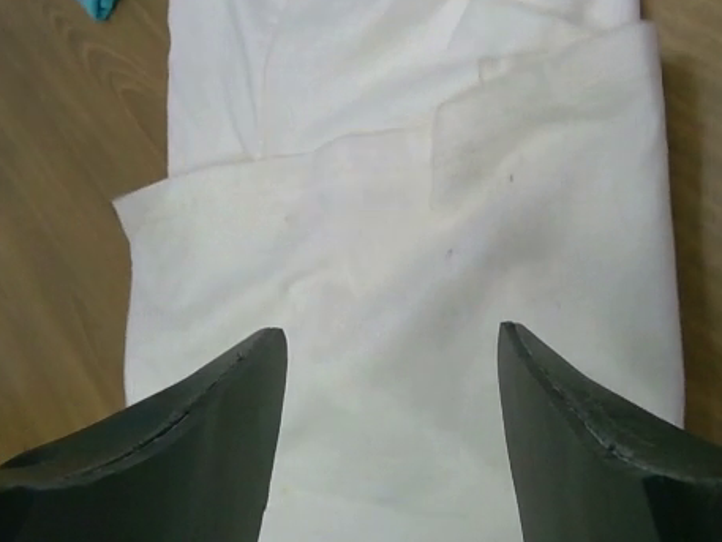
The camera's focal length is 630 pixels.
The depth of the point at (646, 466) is 6 cm.
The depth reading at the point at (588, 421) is 8 cm.
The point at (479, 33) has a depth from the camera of 23 cm.
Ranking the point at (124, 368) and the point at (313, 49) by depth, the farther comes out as the point at (124, 368).
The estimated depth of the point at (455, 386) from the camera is 24 cm.
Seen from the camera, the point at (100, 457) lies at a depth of 8 cm.
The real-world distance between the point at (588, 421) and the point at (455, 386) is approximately 16 cm.
